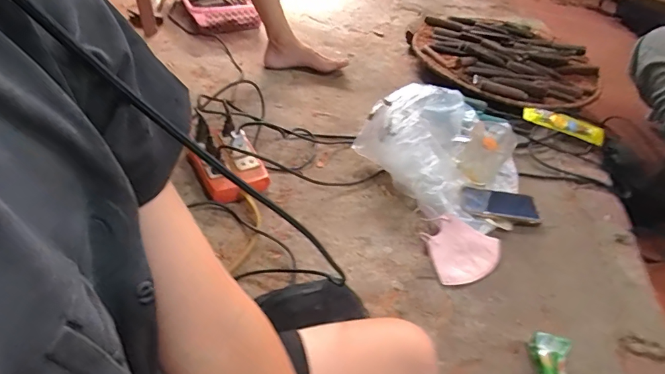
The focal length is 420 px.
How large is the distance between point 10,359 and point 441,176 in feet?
2.245

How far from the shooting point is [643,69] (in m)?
0.997

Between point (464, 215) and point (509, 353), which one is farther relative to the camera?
point (464, 215)

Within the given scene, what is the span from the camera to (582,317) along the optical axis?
0.619 metres

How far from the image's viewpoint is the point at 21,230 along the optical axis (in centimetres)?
14.6

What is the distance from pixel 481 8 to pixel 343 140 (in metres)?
1.008

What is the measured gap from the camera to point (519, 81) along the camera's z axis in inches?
39.59

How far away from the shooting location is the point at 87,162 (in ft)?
0.600

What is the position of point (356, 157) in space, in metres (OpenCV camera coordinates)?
(0.049, -0.061, 0.866)

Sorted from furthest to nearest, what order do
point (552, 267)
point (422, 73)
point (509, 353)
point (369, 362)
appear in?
1. point (422, 73)
2. point (552, 267)
3. point (509, 353)
4. point (369, 362)

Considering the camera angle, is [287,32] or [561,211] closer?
[561,211]

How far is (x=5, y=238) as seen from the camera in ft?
0.458

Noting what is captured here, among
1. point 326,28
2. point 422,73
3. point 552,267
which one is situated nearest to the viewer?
point 552,267

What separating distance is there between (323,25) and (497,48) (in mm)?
514

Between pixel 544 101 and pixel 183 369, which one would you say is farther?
pixel 544 101

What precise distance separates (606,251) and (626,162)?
0.269 m

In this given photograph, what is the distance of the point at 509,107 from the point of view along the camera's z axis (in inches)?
37.30

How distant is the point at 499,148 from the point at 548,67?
0.418 m

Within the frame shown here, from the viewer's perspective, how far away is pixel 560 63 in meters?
1.107

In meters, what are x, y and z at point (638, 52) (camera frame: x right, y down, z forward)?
(0.764, -0.335, 1.031)

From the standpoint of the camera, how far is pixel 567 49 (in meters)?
1.137

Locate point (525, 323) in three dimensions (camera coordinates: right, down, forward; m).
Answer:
(0.287, 0.202, 0.622)

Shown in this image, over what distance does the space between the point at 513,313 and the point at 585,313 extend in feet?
0.340
